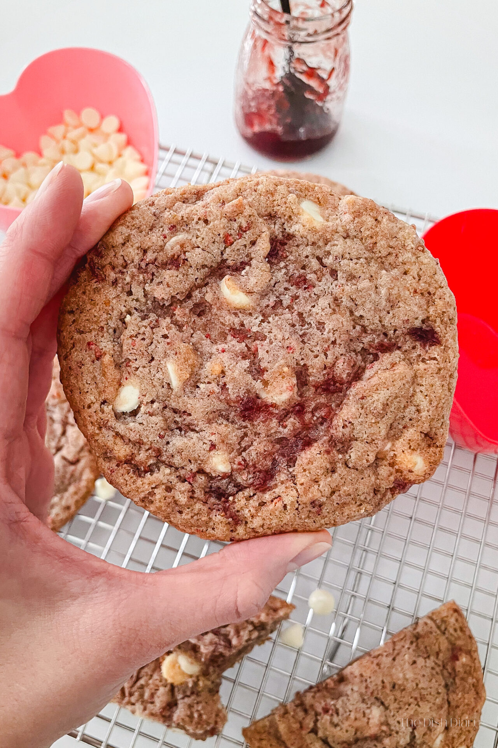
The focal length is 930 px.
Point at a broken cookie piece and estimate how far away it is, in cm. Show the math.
Pixel: (198, 674)
Opposite edges: (144, 717), (290, 604)
Size in pixels = sqrt((290 - 144)^2 + (717 - 604)^2) = 185 px
Physical size ≈ 6.5 cm
Depth = focal length * physical size / size in pixels = 930 * 6.5 / 185 = 32.7 cm
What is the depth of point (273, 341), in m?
0.26
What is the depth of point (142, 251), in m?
0.27
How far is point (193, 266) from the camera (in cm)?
26.3
